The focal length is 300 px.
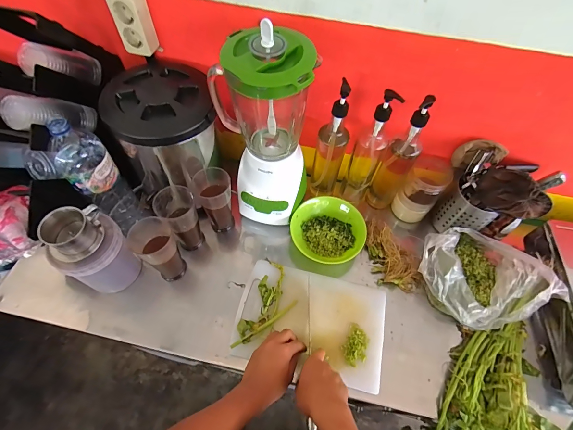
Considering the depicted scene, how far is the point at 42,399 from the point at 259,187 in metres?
1.32

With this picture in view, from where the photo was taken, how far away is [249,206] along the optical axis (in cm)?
71.8

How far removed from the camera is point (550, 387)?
603 mm

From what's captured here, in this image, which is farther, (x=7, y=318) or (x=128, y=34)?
(x=7, y=318)

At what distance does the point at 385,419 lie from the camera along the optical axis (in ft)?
3.91

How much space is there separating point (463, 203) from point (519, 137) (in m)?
0.17

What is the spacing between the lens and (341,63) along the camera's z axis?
0.59 meters

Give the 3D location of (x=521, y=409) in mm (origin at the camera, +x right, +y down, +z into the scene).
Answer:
(417, 344, 539)

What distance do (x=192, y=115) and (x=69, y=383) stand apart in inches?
52.14

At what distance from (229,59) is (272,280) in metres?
0.44

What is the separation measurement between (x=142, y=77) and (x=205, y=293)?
470mm

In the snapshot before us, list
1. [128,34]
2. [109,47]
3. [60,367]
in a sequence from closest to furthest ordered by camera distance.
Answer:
[128,34], [109,47], [60,367]

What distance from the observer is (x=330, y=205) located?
2.300 ft

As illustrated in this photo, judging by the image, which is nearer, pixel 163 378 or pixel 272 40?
pixel 272 40

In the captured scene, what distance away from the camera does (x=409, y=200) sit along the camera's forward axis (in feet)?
2.40

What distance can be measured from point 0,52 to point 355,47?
1016 mm

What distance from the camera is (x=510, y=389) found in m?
0.56

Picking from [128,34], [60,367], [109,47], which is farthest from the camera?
[60,367]

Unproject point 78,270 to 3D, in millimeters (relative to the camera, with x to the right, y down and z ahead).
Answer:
(-375, 99, 547)

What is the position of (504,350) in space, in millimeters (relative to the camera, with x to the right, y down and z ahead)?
(424, 265, 592)

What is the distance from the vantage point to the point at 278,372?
20.44 inches

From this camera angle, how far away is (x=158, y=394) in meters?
1.24

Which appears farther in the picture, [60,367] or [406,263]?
[60,367]
